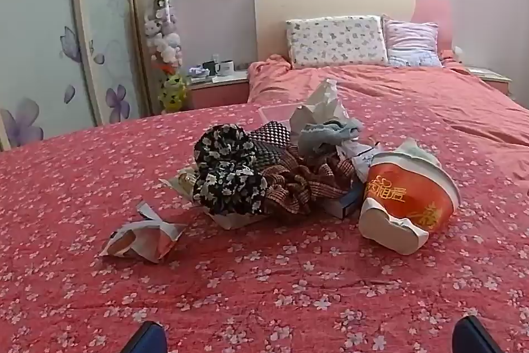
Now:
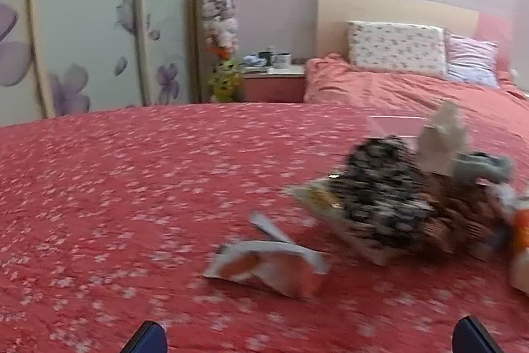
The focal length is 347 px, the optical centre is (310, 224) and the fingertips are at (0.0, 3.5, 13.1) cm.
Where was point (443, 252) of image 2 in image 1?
[289, 213]
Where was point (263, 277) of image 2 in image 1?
[136, 249]
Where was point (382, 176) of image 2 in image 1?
[222, 155]
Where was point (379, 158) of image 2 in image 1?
[221, 141]
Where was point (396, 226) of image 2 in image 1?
[219, 192]
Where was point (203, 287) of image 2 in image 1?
[99, 264]
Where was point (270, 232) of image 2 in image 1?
[147, 215]
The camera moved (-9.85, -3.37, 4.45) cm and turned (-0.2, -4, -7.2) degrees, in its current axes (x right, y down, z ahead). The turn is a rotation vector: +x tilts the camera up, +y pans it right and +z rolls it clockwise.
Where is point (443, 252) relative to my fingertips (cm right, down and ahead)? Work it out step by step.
Match in image 1: (289, 213)
Lens distortion: small
Without the rotation = (289, 213) rotated by (0.2, 4, 7.2) degrees = (315, 211)
Parallax in x = 315 - 443 = -128 px
Pixels from centre = 315 - 310 = 5 px
Depth = (focal length * move right - pixels from centre * move ahead) / parallax = (347 * (-9.85) - 5 * 4.45) / (-128) = (-3417.95 - 22.25) / (-128) = -3440.2 / (-128) = 26.9 cm
Right of the camera ≈ 10.9 cm
Down from the camera ≈ 2.3 cm
Offset = (right, down, depth) - fingertips = (10.9, 2.3, 26.9) - (0.0, 3.5, 13.1) = (10.9, -1.2, 13.8) cm
Between the fingers? no
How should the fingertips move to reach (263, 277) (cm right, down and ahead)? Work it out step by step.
Match in image 1: (136, 249)
Lens distortion: too large to triangulate
Depth ≈ 23.7 cm
Right of the camera = (x - centre x) * depth / focal length = (263 - 310) * 23.7 / 347 = -3.2 cm
Down from the camera = (y - centre y) * depth / focal length = (277 - 224) * 23.7 / 347 = 3.6 cm
Offset = (right, down, depth) - fingertips = (-3.2, 3.6, 23.7) - (0.0, 3.5, 13.1) = (-3.2, 0.1, 10.6) cm
Between the fingers? no
